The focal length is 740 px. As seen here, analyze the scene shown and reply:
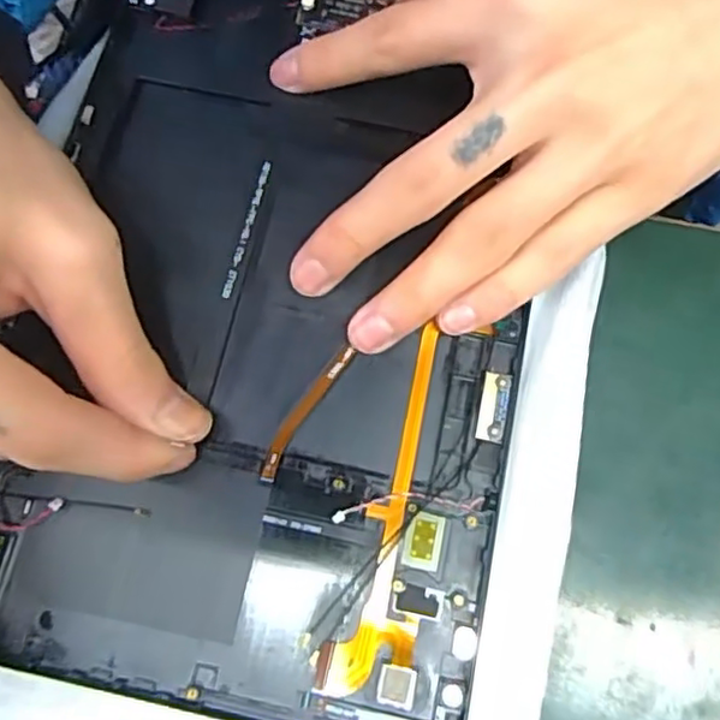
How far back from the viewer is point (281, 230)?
23.3 cm

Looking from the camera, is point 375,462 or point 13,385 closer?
point 13,385

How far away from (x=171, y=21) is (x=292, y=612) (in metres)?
0.195

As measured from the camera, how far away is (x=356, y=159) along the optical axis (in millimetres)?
240

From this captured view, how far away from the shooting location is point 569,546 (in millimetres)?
211

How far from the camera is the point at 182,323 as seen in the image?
0.746 feet

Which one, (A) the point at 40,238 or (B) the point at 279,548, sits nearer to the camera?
(A) the point at 40,238

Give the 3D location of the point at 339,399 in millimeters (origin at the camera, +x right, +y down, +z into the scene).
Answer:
(-6, 10, 222)

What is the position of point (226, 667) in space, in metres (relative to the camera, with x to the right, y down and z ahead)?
(-0.035, 0.080, 0.206)

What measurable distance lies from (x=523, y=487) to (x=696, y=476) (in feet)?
0.170

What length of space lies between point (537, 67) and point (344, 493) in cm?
12.9

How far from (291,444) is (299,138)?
0.328ft

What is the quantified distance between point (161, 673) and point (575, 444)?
12.9cm

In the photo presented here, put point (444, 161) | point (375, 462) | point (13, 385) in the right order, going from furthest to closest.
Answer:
point (375, 462), point (444, 161), point (13, 385)

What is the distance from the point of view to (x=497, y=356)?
8.75 inches

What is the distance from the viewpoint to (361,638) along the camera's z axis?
0.205 meters

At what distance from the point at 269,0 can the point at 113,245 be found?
4.51 inches

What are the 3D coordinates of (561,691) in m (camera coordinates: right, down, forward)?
(0.054, 0.087, 0.207)

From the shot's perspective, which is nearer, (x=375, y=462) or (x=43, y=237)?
(x=43, y=237)

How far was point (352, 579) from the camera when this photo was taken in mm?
209

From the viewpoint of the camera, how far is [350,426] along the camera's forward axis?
221 mm

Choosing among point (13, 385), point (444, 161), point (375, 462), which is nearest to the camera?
point (13, 385)

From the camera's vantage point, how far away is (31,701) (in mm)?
203
